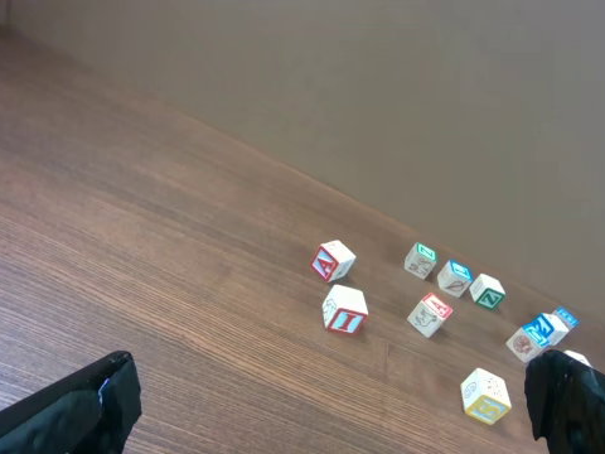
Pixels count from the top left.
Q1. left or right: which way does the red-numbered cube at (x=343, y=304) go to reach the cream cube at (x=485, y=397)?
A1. Right.

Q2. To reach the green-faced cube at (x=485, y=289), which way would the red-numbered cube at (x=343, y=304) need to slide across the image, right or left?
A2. Right.

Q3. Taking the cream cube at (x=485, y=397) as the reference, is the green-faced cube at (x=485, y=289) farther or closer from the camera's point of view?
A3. Farther.

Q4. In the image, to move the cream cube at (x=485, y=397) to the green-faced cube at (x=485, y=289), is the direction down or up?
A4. Up.

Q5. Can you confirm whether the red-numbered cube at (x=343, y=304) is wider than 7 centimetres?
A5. No.

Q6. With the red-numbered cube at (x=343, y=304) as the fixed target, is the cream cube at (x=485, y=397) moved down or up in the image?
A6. Up.

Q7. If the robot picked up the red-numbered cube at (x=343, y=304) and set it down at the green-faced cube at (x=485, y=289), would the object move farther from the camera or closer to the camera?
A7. Farther.

